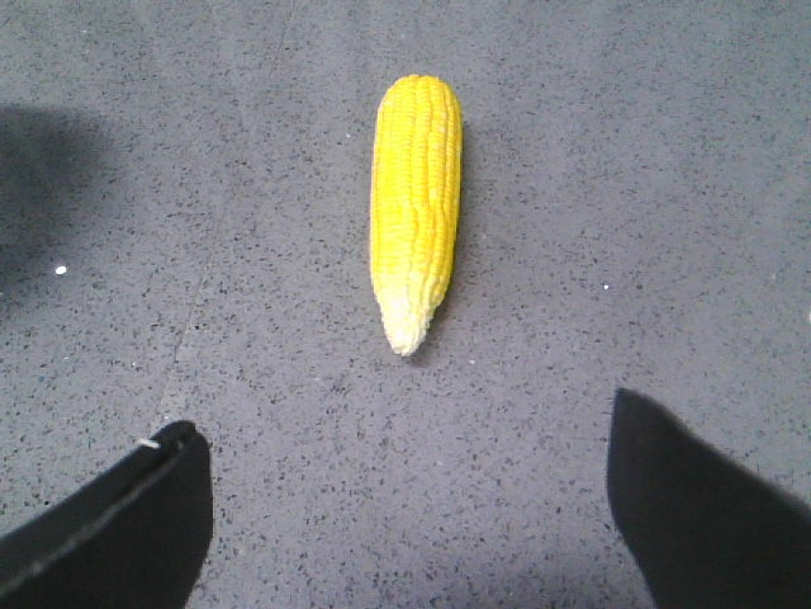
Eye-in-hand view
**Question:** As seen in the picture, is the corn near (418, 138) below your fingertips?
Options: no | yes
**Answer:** no

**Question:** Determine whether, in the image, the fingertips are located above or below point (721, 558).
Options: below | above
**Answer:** above

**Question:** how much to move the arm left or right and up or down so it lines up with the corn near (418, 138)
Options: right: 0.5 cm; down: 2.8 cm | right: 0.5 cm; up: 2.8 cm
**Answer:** right: 0.5 cm; up: 2.8 cm

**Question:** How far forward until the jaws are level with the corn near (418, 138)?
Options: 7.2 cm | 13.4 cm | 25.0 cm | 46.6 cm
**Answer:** 25.0 cm

